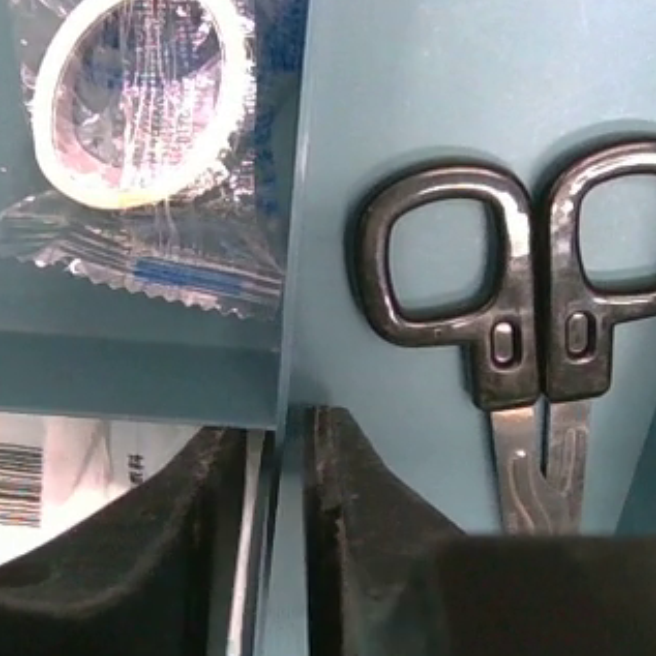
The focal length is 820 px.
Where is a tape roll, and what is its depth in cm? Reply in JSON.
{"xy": [71, 166], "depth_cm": 12.2}
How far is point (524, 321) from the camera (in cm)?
14.3
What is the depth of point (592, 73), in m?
0.129
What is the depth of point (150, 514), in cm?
9.2
